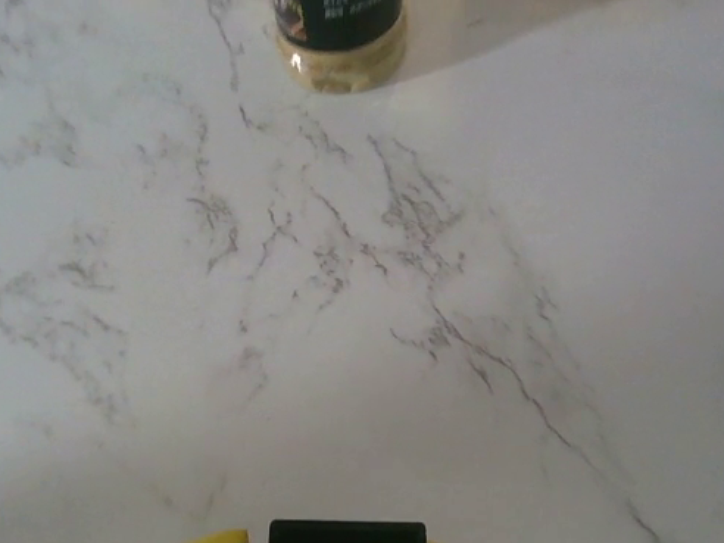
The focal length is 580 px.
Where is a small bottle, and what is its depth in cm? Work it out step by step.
Pixel: (340, 34)
Edges: (277, 39), (405, 39)
Size in the image = 405 − 277 = 128 px
Physical size ≈ 3.7 cm
Distance from the camera = focal length × physical size / size in the image = 580 × 3.7 / 128 = 16.8 cm
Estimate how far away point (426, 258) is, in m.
0.151
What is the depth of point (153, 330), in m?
0.156
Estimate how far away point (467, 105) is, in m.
0.166
